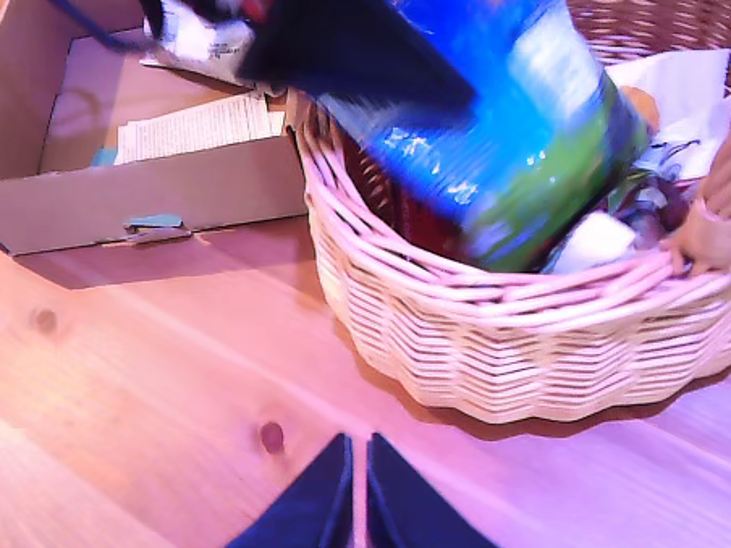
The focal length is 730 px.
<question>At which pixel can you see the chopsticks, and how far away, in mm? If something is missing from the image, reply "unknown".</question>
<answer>unknown</answer>
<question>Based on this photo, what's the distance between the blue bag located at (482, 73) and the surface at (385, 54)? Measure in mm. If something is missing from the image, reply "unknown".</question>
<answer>Approximately 33 millimeters</answer>
